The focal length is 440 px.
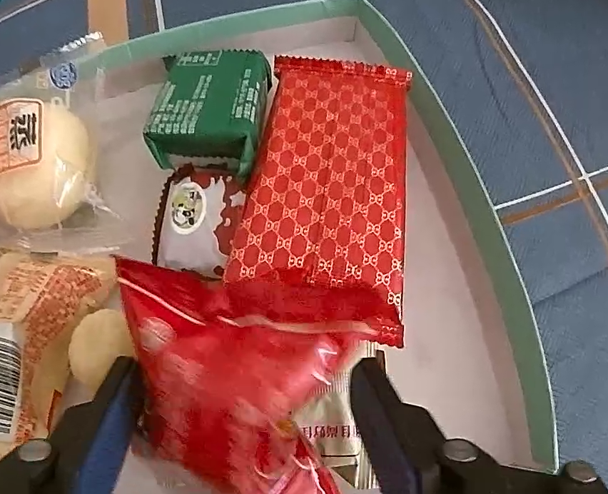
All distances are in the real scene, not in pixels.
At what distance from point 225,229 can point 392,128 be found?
0.245 ft

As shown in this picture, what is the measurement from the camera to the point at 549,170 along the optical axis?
0.660 ft

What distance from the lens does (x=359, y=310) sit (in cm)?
12.3

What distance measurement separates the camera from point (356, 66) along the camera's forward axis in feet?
0.588

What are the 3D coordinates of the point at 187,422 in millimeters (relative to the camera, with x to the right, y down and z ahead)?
(-30, 47, 107)

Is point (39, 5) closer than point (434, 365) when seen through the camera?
No

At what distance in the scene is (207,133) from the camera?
0.151 metres

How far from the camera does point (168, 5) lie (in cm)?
23.0

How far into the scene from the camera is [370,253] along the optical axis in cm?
14.2

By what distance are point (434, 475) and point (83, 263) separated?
0.470 ft

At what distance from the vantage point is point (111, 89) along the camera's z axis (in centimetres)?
20.2

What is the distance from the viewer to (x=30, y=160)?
14.1 cm

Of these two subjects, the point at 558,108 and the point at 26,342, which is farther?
the point at 558,108

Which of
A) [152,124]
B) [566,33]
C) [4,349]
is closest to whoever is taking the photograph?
[4,349]

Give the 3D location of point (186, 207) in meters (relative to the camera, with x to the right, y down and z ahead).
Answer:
(-0.043, -0.015, 0.156)

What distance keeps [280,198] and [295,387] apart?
6.8 cm

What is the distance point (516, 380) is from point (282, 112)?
0.139 m
